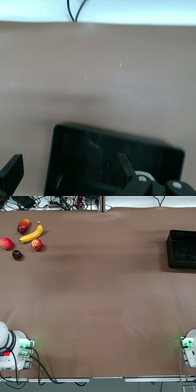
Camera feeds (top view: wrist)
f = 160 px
<question>The gripper needs to line up with the box at (x=112, y=163); what side-to-side move does that take, in centimetres?</question>
<answer>11.2 to the right</answer>
<question>Is the box at (x=112, y=163) beyond where the jaws end up after a 20cm advance along their pointing direction? True or false?</question>
<answer>True</answer>
<question>As the gripper's camera sees it, which way, up or down, to aim at the box at (x=112, y=163)?</question>
<answer>down</answer>
